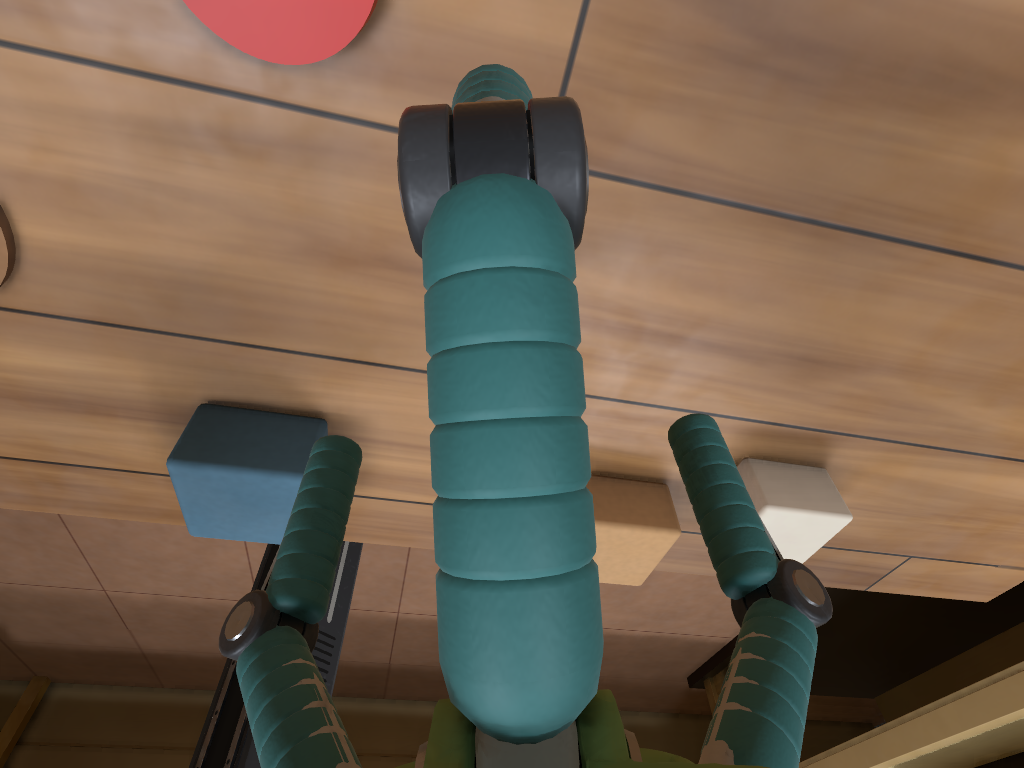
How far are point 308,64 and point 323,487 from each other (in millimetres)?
151

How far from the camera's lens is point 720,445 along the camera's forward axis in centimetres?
13.9

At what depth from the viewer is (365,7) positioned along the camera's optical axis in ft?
0.555

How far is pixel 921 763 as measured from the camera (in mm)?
1951

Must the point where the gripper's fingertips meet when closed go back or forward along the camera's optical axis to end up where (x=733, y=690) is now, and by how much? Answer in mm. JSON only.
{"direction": "back", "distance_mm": 39}

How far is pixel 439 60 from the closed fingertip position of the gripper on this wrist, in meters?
0.124

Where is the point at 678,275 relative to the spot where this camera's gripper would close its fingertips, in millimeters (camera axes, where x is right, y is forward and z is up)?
(78, 117, 44)

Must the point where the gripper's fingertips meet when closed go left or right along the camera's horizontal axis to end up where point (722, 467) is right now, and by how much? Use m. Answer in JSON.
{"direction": "right", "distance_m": 0.053}

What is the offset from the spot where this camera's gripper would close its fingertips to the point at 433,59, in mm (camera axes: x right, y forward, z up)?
(-27, 55, 108)

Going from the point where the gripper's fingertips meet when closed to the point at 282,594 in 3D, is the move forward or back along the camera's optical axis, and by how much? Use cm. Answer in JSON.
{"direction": "back", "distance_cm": 1.8}

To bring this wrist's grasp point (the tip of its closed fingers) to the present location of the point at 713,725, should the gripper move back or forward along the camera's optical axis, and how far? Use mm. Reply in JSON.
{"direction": "back", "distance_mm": 43}

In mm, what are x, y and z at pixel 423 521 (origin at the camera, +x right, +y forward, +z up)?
(-63, 381, -98)

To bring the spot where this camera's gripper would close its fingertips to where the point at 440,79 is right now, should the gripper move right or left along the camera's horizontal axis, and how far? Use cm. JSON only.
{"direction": "left", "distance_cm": 2.5}

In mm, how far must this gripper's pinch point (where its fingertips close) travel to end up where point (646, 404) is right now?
191

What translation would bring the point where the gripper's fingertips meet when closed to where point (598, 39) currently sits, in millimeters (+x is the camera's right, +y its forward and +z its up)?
(31, 52, 113)

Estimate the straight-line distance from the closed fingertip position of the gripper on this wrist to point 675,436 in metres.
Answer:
0.052

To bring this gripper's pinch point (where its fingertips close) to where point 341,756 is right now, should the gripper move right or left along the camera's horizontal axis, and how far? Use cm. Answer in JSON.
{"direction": "left", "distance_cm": 2.7}

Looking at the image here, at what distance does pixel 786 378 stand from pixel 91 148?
338mm

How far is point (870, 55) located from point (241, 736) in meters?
0.829

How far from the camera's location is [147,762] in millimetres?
2486
